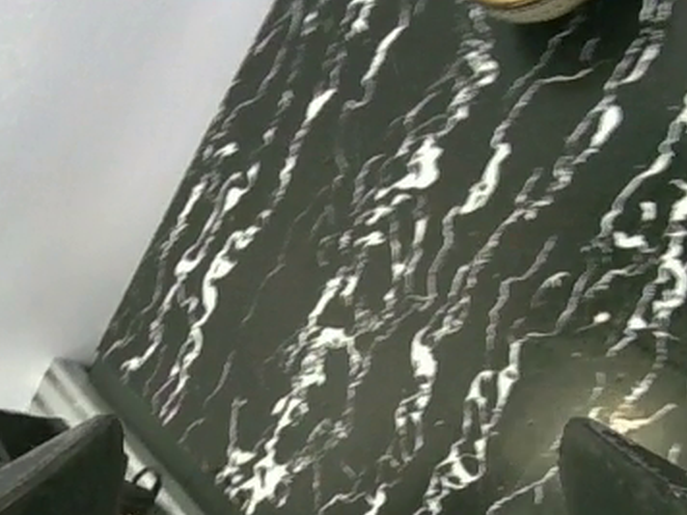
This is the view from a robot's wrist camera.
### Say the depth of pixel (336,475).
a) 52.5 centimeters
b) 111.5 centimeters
a

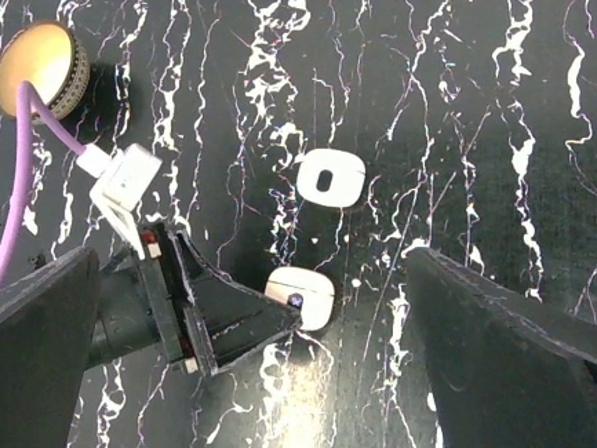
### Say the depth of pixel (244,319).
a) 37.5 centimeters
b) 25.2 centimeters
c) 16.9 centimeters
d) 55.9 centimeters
a

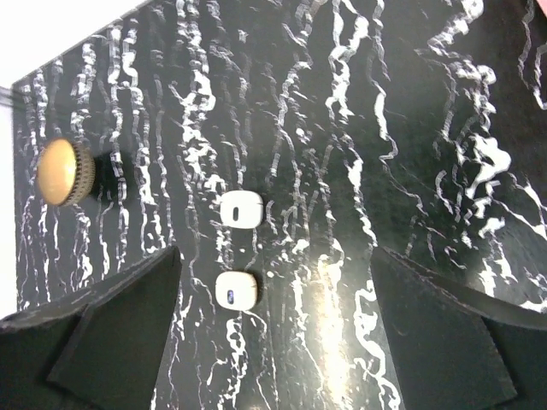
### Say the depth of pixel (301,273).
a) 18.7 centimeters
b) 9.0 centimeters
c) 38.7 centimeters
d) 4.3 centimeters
c

